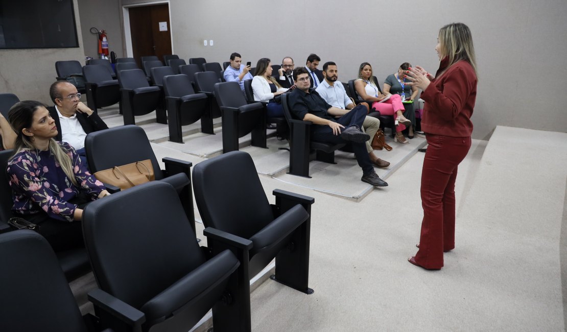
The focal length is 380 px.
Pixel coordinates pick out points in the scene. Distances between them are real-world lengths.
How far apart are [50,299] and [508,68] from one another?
617cm

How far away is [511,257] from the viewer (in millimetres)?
2490

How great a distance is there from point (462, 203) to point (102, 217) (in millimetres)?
2969

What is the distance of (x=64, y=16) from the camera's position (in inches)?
275

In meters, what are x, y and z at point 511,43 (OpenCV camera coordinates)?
(3.25, -1.75, 5.42)

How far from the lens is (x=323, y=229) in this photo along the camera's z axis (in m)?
2.82

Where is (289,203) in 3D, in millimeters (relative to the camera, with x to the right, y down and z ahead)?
(33, 192, 1974)

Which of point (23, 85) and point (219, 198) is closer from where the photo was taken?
point (219, 198)

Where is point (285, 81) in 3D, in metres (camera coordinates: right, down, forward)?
(0.04, -1.32, 5.92)

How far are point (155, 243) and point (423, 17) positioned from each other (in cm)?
591

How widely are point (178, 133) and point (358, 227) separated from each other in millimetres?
2888

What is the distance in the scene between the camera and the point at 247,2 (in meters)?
7.94

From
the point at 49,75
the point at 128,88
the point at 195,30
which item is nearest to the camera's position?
the point at 128,88

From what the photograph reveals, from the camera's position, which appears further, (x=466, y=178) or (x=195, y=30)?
(x=195, y=30)

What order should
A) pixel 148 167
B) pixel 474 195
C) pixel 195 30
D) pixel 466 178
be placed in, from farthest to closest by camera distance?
1. pixel 195 30
2. pixel 466 178
3. pixel 474 195
4. pixel 148 167

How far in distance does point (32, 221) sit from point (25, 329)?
0.84 m

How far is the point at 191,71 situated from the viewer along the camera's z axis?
699 cm

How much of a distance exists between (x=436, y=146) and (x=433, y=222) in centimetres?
46

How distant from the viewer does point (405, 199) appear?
3.45m

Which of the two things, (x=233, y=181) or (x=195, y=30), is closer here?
(x=233, y=181)

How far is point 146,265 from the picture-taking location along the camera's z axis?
1373 millimetres

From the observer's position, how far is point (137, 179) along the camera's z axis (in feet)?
7.43

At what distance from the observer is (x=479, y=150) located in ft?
17.5
